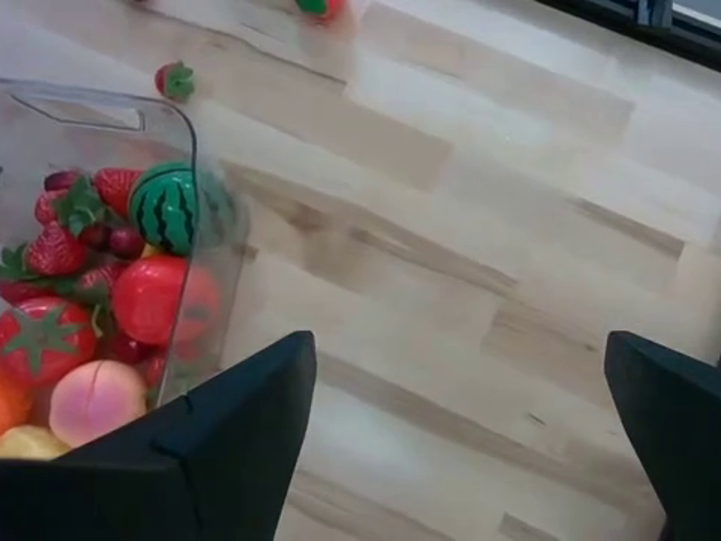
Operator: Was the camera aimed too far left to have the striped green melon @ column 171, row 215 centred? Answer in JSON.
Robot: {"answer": "no"}
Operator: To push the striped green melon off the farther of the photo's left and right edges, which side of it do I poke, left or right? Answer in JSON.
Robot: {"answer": "left"}
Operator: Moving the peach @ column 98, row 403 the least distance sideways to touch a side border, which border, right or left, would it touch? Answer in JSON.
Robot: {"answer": "left"}
